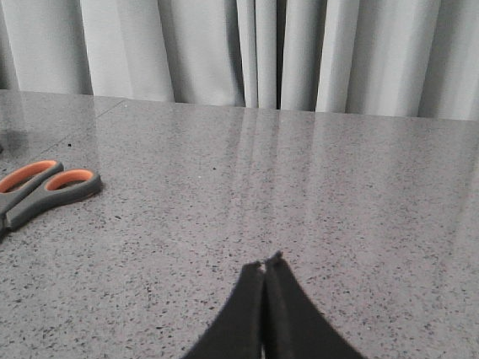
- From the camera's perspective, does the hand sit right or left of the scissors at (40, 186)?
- Right
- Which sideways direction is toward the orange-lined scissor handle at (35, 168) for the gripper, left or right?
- Left
